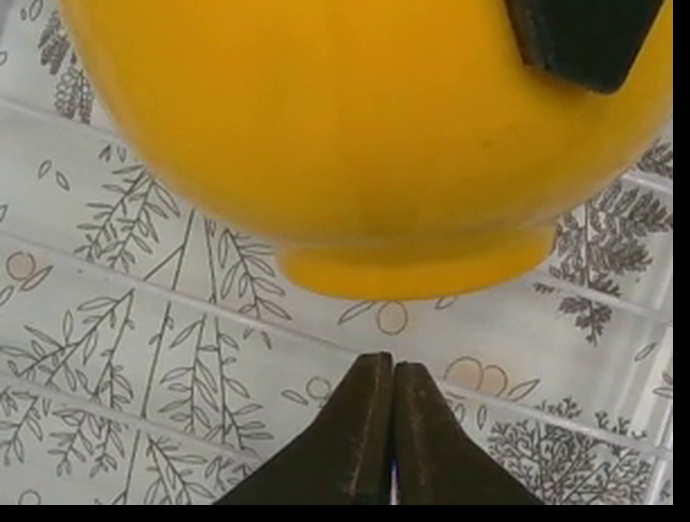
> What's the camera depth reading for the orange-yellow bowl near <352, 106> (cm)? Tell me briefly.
11.0 cm.
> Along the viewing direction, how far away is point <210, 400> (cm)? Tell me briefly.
Around 23.2 cm.
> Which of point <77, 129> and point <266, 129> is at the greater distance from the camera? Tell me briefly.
Probably point <77, 129>.
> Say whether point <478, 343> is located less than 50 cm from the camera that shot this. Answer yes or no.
yes
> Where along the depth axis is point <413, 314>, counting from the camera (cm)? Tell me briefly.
22.7 cm from the camera.
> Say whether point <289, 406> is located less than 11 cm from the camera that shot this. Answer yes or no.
no
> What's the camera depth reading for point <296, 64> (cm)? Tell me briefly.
Its depth is about 10.9 cm.
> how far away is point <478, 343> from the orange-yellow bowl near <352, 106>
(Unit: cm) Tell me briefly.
~12.8 cm
